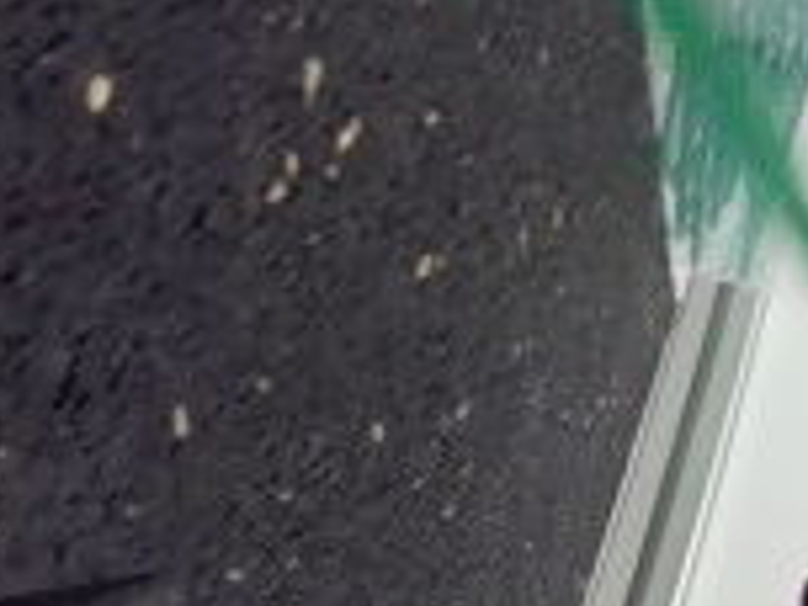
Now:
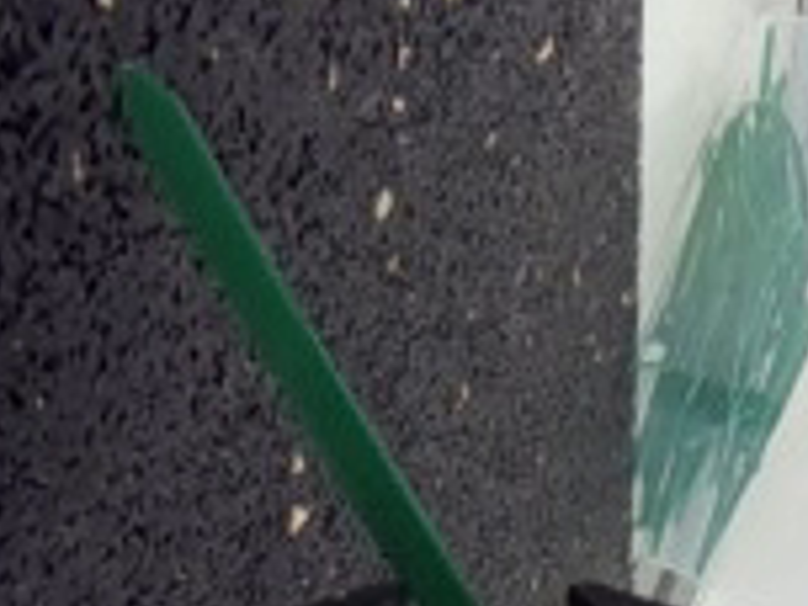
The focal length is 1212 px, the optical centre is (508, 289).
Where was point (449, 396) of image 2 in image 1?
out of view
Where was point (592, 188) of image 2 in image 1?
out of view
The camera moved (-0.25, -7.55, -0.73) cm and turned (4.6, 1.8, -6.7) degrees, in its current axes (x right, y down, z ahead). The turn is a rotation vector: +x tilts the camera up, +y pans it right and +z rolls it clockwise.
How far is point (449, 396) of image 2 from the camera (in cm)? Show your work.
Match in image 1: out of view, so can't triangulate
Depth by eye ≈ 23.4 cm
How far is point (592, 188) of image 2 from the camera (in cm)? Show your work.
Match in image 1: out of view, so can't triangulate
Depth by eye ≈ 29.7 cm
